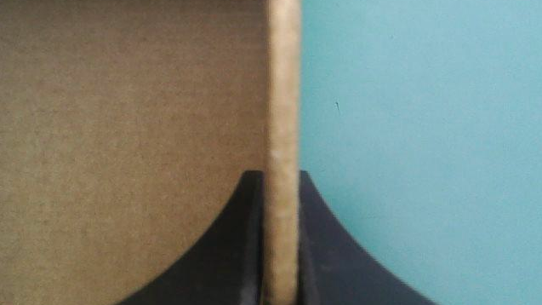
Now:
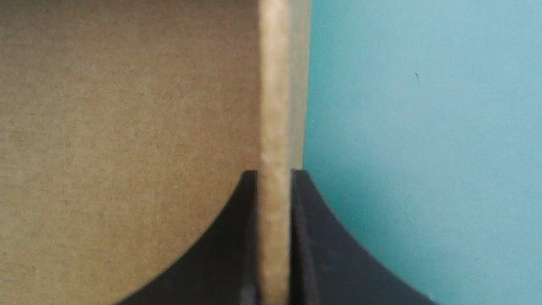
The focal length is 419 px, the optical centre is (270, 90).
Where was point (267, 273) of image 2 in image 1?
moved
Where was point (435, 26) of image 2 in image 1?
[353, 60]
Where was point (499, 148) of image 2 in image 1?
[402, 170]
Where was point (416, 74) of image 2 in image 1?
[335, 103]
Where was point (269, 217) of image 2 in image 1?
moved
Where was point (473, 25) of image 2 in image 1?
[385, 60]
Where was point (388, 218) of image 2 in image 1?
hidden
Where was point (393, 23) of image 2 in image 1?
[318, 56]
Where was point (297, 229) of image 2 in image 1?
on the gripper
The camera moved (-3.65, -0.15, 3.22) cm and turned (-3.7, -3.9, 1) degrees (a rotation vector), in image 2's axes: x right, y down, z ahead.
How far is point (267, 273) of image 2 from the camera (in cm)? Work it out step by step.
Match in image 1: it moved, so can't triangulate
Estimated depth: about 7.8 cm
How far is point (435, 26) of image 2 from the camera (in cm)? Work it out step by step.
Match in image 1: (353, 60)
Lens distortion: small
Without the rotation = (353, 60) rotated by (3.7, 3.9, -1) degrees = (383, 30)
Shift in x = 383 - 435 = -52 px
Pixels from centre = 383 - 270 = 113 px
Depth = (focal length * move right - pixels from centre * move ahead) / shift = (419 * (-3.65) - 113 * 3.22) / (-52) = (-1529.35 - 363.86) / (-52) = -1893.21 / (-52) = 36.4 cm
